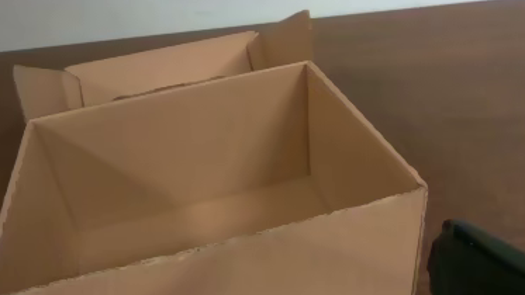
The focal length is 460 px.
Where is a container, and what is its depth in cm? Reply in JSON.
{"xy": [189, 177], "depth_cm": 33.5}
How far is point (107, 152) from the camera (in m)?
0.312
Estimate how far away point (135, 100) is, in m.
0.300
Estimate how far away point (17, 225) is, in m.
0.225
